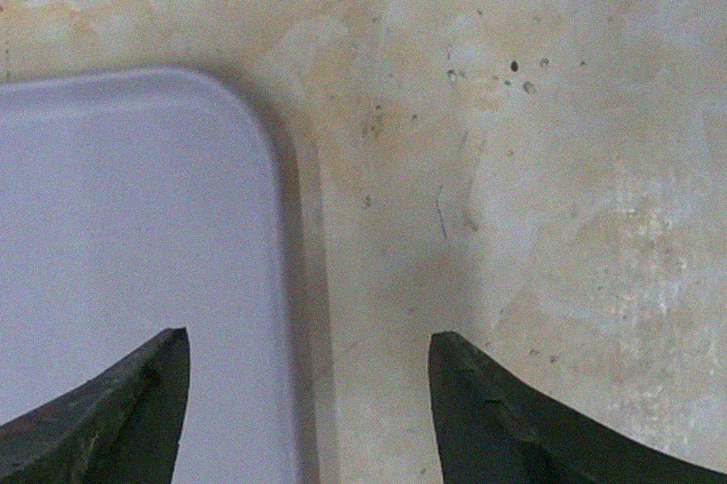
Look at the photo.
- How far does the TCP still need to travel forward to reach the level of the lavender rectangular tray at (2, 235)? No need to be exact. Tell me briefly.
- 7 centimetres from the fingertips.
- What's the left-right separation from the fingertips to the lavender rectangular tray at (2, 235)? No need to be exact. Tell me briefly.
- That's 10 centimetres left.
